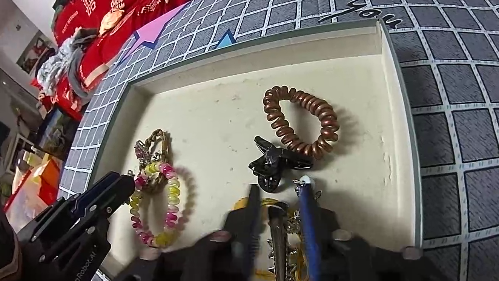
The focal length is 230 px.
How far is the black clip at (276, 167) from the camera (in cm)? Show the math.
True size ≈ 3.0 cm
Edges: (267, 191), (284, 148)
Apparent size = √((284 − 267)² + (191 − 148)²) = 46 px
Distance = focal length × true size ÷ apparent size = 230 × 3.0 ÷ 46 = 15.0 cm
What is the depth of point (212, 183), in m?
0.17
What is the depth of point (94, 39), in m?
1.30
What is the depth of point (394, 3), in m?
0.19
